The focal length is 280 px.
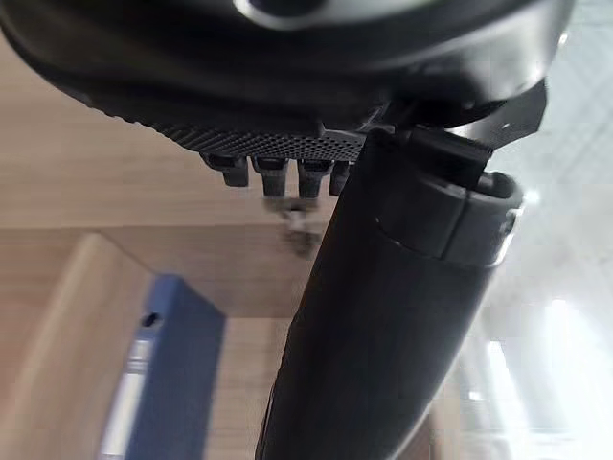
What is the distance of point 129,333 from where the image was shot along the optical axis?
1.330 feet

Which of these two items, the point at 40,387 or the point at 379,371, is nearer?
the point at 379,371

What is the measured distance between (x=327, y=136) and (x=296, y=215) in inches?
9.69

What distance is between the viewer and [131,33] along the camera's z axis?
0.036m

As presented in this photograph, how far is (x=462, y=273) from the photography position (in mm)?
47

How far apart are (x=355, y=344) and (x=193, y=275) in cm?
45.3

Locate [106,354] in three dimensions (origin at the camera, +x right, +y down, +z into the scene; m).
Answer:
(-0.272, 0.142, 0.370)

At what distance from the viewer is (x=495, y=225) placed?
0.146 ft

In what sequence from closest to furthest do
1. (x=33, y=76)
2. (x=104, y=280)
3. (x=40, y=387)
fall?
(x=33, y=76) < (x=40, y=387) < (x=104, y=280)

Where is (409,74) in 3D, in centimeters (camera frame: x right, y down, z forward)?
(1.4, -2.5, 4.3)

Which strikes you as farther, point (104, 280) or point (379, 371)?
point (104, 280)

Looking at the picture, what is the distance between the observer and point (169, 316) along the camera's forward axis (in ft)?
1.447

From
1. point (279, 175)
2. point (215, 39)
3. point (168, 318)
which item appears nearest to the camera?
point (215, 39)

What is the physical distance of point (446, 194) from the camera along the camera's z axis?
0.140ft

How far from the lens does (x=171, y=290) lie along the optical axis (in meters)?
0.455

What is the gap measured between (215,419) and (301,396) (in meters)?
0.621

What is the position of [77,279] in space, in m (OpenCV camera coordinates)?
(-0.283, 0.041, 0.338)

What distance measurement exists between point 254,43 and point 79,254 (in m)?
0.435

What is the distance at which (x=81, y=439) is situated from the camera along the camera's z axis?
1.089 ft

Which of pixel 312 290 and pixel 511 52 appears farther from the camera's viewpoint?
pixel 312 290

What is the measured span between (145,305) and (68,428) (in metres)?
0.165

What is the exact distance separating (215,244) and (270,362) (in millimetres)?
349

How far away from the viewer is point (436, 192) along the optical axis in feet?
0.142
